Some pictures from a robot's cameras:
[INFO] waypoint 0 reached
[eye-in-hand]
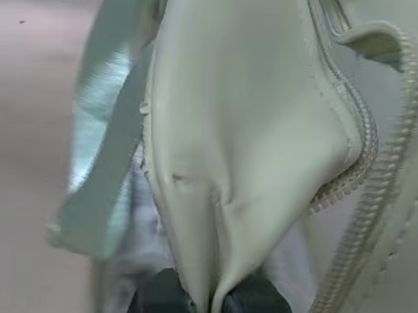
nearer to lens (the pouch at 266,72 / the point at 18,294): the pouch at 266,72
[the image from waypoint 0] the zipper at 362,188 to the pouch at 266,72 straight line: 2.8 cm
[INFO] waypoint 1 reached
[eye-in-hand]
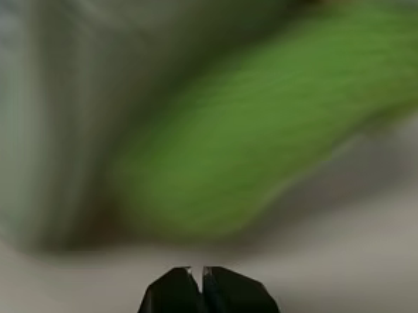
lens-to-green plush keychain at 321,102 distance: 9.3 cm
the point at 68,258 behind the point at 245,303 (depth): 3.2 cm
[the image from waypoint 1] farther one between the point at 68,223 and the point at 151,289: the point at 68,223
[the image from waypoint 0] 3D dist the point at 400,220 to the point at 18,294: 16.9 cm
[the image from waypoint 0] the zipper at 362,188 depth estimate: 9.5 cm
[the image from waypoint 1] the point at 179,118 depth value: 9.4 cm
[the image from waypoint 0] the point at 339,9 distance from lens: 13.2 cm
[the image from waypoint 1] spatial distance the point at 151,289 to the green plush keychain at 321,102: 4.0 cm
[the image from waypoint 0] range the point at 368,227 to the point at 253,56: 3.9 cm
